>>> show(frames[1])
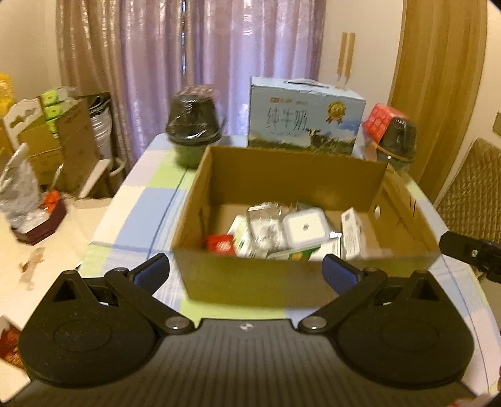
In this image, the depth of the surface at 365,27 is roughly 0.652 metres.
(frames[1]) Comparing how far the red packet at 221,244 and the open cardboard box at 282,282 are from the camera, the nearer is the open cardboard box.
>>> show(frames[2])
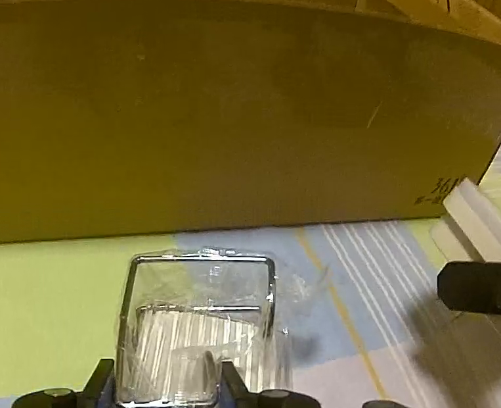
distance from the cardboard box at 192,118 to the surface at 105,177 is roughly 0.048 metres
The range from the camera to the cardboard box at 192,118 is 0.206 metres.
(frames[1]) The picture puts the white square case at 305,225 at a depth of 0.341 metres.
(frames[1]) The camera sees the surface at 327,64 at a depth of 1.104 metres.
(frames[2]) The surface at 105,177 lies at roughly 0.214 metres from the camera.
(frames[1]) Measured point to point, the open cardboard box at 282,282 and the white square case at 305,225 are 0.119 metres apart.
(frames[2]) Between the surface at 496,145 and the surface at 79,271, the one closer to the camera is the surface at 79,271.
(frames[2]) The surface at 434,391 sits 0.210 metres from the camera.
